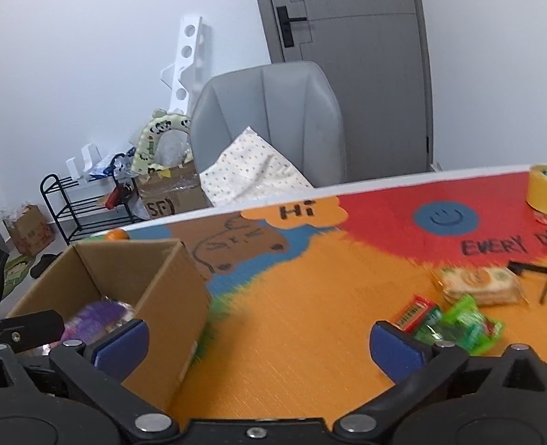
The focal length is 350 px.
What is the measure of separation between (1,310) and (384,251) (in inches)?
91.15

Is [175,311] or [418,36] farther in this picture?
[418,36]

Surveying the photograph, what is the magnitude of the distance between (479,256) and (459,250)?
0.03m

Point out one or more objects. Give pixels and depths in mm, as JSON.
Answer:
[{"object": "green packet", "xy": [459, 328], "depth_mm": 251}, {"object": "pale biscuit pack", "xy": [480, 284], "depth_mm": 295}, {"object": "table", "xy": [294, 296], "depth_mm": 374}, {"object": "cardboard box", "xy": [135, 286], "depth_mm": 359}, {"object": "small red packet", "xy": [415, 312], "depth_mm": 292}]

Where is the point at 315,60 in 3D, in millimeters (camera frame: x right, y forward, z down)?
(232, 1746, -881)

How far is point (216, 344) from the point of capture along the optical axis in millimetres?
332

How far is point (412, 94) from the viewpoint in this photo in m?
1.81

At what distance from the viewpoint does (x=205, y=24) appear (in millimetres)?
1647

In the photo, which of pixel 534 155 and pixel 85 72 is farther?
pixel 85 72

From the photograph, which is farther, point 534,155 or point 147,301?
point 534,155

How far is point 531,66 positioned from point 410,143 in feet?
3.82

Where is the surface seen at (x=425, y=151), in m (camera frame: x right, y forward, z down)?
(0.935, 1.982, -0.444)

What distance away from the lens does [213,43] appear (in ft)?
5.59

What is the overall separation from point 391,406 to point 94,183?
2391 mm

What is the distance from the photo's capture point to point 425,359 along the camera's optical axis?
8.7cm

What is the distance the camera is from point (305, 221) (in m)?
0.50

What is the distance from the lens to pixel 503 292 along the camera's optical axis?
286mm

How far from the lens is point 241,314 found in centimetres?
36.4
